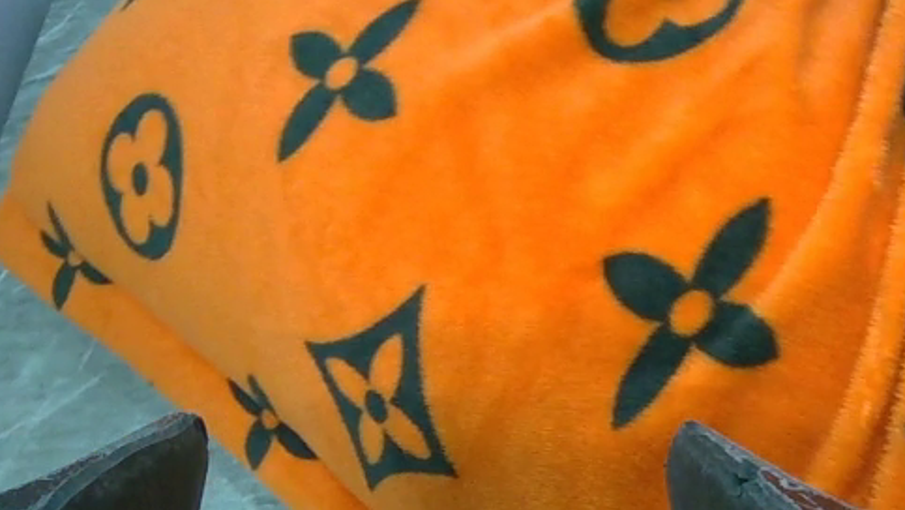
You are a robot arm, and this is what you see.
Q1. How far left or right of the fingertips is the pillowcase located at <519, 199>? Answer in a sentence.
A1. Taken left-right from the claw, the pillowcase located at <519, 199> is located 20 mm to the right.

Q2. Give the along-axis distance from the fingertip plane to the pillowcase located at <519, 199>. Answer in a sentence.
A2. The approach depth from the fingertips to the pillowcase located at <519, 199> is about 88 mm.

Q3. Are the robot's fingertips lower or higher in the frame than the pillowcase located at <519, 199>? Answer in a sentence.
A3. The robot's fingertips are lower in the frame.

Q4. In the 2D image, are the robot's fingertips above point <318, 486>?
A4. Yes.

